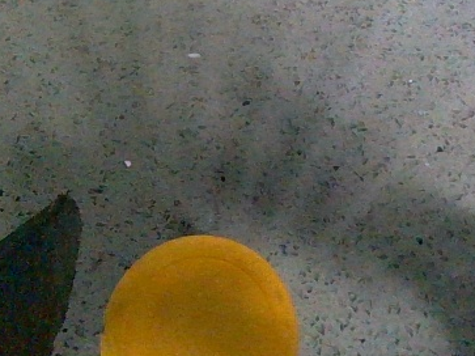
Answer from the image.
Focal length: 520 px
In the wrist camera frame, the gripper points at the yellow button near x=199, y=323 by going down.
